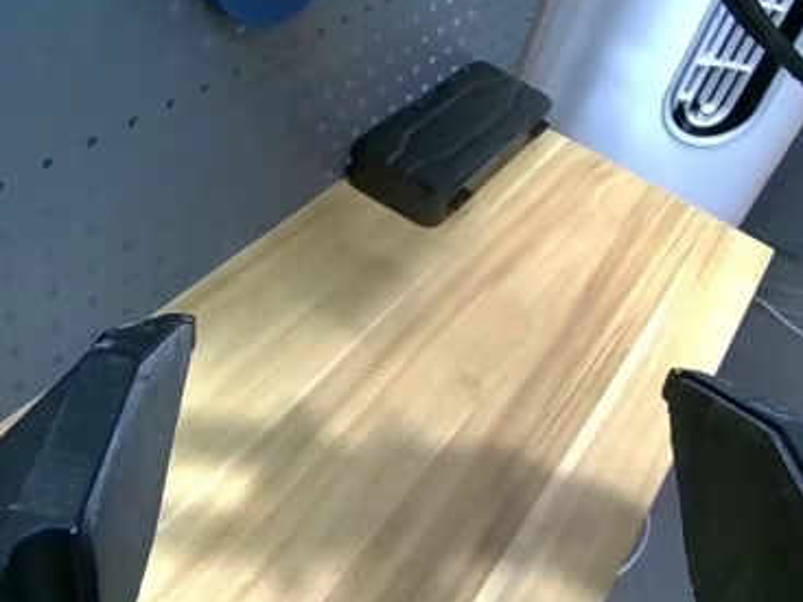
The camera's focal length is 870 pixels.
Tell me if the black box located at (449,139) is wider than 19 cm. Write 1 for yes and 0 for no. 0
